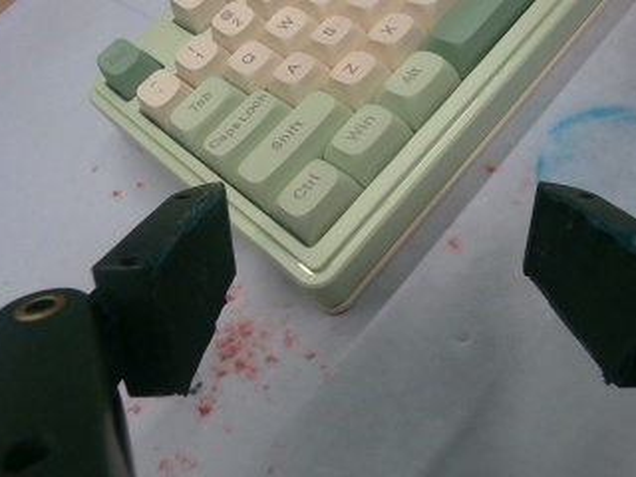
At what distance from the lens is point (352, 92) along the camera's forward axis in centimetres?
12.1

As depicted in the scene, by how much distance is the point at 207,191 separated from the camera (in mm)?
95

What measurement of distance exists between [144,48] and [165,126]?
37mm

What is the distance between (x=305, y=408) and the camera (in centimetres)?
11.2

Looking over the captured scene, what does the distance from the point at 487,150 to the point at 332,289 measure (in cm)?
6.5

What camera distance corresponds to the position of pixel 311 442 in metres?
0.108

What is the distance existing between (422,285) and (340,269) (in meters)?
0.025

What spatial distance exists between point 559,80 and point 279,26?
0.091 meters

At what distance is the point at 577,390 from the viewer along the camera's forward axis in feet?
0.307

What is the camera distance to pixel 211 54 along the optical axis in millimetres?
140

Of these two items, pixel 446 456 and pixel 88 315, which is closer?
pixel 88 315

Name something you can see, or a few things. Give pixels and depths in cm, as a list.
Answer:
- keyboard (334, 150): 11.4 cm

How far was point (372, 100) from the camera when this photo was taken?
0.122 metres

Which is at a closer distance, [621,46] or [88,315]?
[88,315]

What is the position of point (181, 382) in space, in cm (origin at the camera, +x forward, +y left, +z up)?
(7.4, 2.3, -2.4)

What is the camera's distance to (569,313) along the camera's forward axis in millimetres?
80

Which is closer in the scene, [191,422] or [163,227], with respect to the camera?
[163,227]

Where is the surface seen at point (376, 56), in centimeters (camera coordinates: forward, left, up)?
(12.6, -1.7, 5.4)
